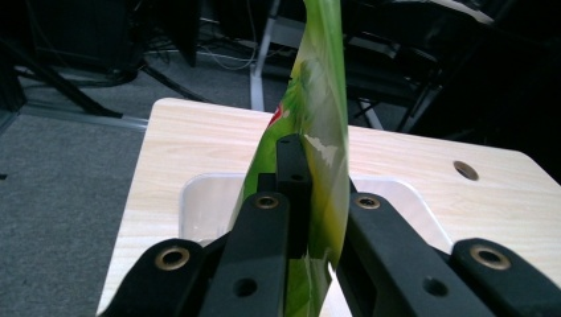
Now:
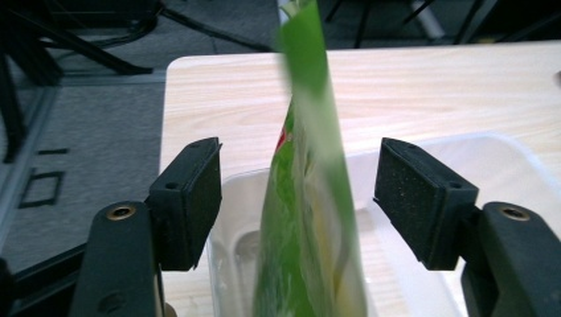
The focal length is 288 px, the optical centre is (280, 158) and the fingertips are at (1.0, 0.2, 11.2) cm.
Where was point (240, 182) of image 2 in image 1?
[210, 182]
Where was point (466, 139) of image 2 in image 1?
[381, 181]
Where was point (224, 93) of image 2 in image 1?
[199, 130]
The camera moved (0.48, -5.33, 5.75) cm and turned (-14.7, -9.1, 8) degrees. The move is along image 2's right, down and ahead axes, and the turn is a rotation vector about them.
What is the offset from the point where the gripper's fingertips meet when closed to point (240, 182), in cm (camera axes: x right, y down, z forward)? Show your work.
In image 1: (210, 182)
Lens distortion: small
Corrected for the turn = (210, 182) rotated by (14.7, 9.1, -8) degrees = (256, 114)
Shift in y = 114 − 182 = -68 px
Pixels from centre = 114 − 158 = -44 px
Depth = (focal length × move down − pixels from centre × move ahead) / shift = (288 × (-5.33) − (-44) × 5.75) / (-68) = (-1535.04 − (-253)) / (-68) = -1282.04 / (-68) = 18.9 cm
Right of the camera = (x − centre x) × depth / focal length = (240 − 280) × 18.9 / 288 = -2.6 cm
Down from the camera = (y − centre y) × depth / focal length = (182 − 158) × 18.9 / 288 = 1.6 cm
From the fingertips = (right, down, depth) − fingertips = (-2.6, 1.6, 18.9) − (1.0, 0.2, 11.2) = (-3.6, 1.4, 7.7) cm
Is that point where the fingertips would close? no
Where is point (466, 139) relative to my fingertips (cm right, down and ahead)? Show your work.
In image 1: (381, 181)
Lens distortion: small
Corrected for the turn = (381, 181) rotated by (14.7, 9.1, -8) degrees = (436, 86)
Shift in y = 86 − 139 = -53 px
Pixels from centre = 86 − 158 = -72 px
Depth = (focal length × move down − pixels from centre × move ahead) / shift = (288 × (-5.33) − (-72) × 5.75) / (-53) = (-1535.04 − (-414)) / (-53) = -1121.04 / (-53) = 21.2 cm
Right of the camera ≈ 13.8 cm
Down from the camera ≈ -1.5 cm
From the fingertips = (right, down, depth) − fingertips = (13.8, -1.5, 21.2) − (1.0, 0.2, 11.2) = (12.8, -1.7, 10.0) cm
Is that point where the fingertips would close? no
